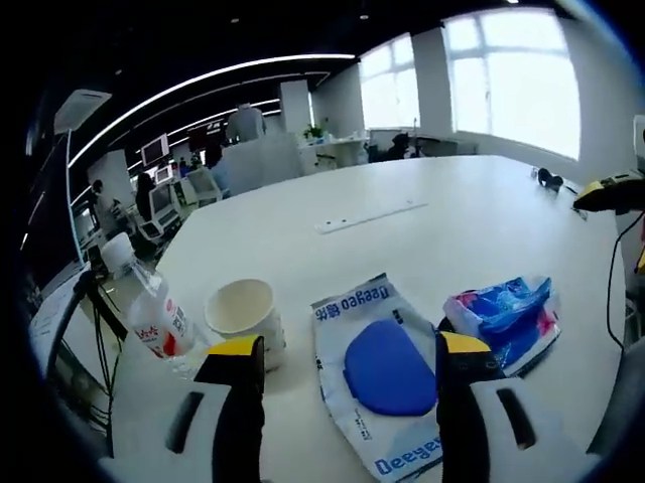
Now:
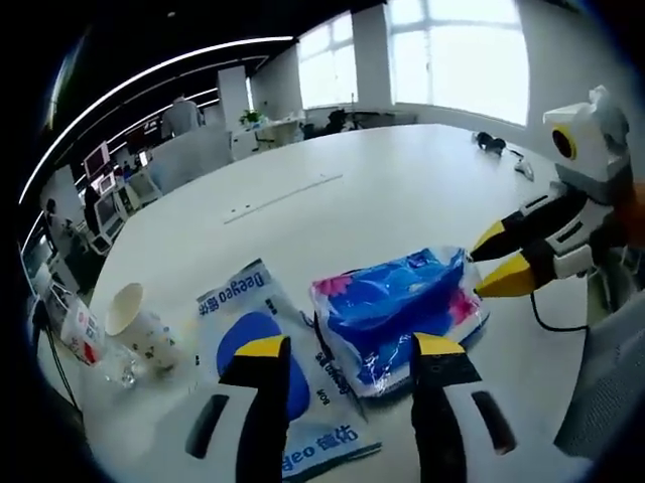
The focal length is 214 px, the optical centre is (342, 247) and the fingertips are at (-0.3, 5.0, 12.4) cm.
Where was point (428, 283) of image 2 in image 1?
[526, 303]
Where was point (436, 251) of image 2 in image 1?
[527, 279]
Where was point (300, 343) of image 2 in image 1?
[428, 350]
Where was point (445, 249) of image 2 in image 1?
[535, 278]
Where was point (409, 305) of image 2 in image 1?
[519, 318]
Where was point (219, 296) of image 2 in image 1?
[341, 303]
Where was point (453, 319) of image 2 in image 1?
[539, 332]
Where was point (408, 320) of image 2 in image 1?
[514, 330]
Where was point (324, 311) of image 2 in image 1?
[471, 319]
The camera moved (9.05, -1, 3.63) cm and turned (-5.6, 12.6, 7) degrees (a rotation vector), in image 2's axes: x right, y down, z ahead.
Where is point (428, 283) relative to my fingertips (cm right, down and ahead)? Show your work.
Same point in image 1: (526, 303)
Lens distortion: too large to triangulate
Depth by eye ~ 16.2 cm
Right of the camera ~ 7.0 cm
Down from the camera ~ 2.9 cm
Offset = (right, down, depth) - fingertips = (7.0, 2.9, 16.2) - (-0.3, 5.0, 12.4) = (7.3, -2.1, 3.8) cm
If I closed now, would that point be between the fingertips? no
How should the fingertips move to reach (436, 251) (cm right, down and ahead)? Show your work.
Same point in image 1: (527, 279)
Lens distortion: too large to triangulate
Depth by eye ~ 20.6 cm
Right of the camera ~ 9.8 cm
Down from the camera ~ 0.4 cm
Offset = (right, down, depth) - fingertips = (9.8, 0.4, 20.6) - (-0.3, 5.0, 12.4) = (10.1, -4.6, 8.2) cm
If I closed now, would that point be between the fingertips? no
